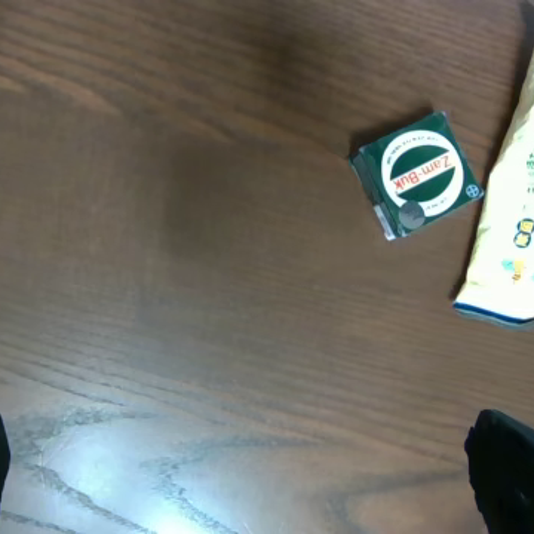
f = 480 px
Query: Teleop check — nudging the hand 30 centimeters forward, would it still be short of the teal packet at column 413, row 169? True or false?
Result: false
Query: How far to the left or right of where the gripper is pointing is the teal packet at column 413, row 169 (cm)? Digits only. Positive means right.
Result: 11
